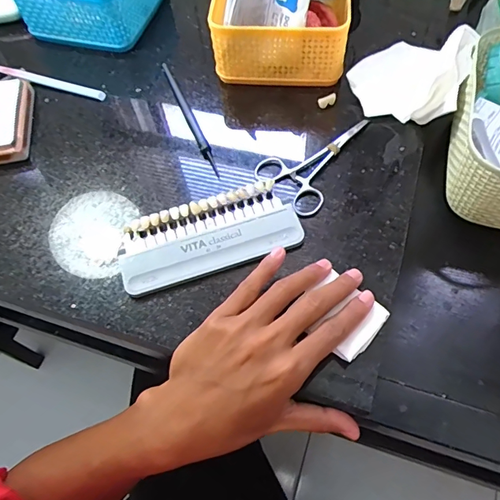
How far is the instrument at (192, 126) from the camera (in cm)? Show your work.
Opposite edges: (162, 63), (219, 178)
Real span: about 12.6 cm
Apparent span = sqrt((219 - 162)^2 + (178 - 63)^2) = 128 px
Focal length: about 430 px
Depth = focal length * real span / apparent span = 430 * 12.6 / 128 = 42.3 cm
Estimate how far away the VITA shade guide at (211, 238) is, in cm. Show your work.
Opposite edges: (119, 264), (294, 208)
Real span: about 15.1 cm
Apparent span = sqrt((294 - 119)^2 + (264 - 208)^2) = 184 px
Depth = focal length * real span / apparent span = 430 * 15.1 / 184 = 35.3 cm
